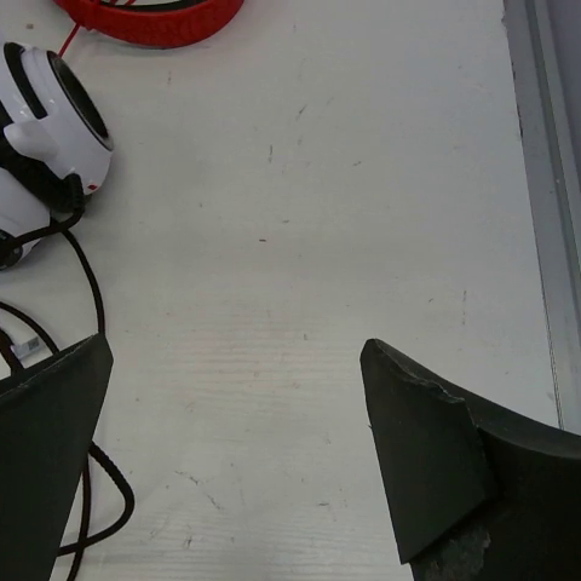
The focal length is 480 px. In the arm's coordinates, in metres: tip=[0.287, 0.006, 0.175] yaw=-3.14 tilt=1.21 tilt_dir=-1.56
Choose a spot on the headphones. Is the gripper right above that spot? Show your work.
Headphones: pixel (39, 115)
Spot straight below the gripper: (249, 403)
Offset right in the image ~ -0.113 m
Offset up in the image ~ 0.140 m
Image right, in the arm's axes = (cos(yaw), sin(yaw)) = (cos(-3.14), sin(-3.14)) = (-1.000, -0.002)
Image up, in the arm's axes = (-sin(yaw), cos(yaw)) = (0.002, -1.000)
Move = offset right * image right + offset up * image up = -0.113 * (-1.000, -0.002) + 0.140 * (0.002, -1.000) = (0.113, -0.140) m
Goal = tip + move = (0.287, 0.006) + (0.113, -0.140) = (0.400, -0.134) m
Length of the move = sqrt(0.113**2 + (-0.140)**2) = 0.180 m
Lined up (within 0.02 m)? 0.180 >= 0.02, so no
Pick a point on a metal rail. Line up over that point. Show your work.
Metal rail: pixel (563, 218)
Spot straight below the gripper: (249, 403)
Offset right in the image ~ 0.222 m
Offset up in the image ~ 0.132 m
Image right, in the arm's axes = (cos(yaw), sin(yaw)) = (cos(-3.14), sin(-3.14)) = (-1.000, -0.002)
Image up, in the arm's axes = (-sin(yaw), cos(yaw)) = (0.002, -1.000)
Move = offset right * image right + offset up * image up = 0.222 * (-1.000, -0.002) + 0.132 * (0.002, -1.000) = (-0.222, -0.132) m
Goal = tip + move = (0.287, 0.006) + (-0.222, -0.132) = (0.065, -0.126) m
Length of the move = sqrt((-0.222)**2 + (-0.132)**2) = 0.258 m
Lined up before the move (within 0.02 m)? 0.258 >= 0.02, so no
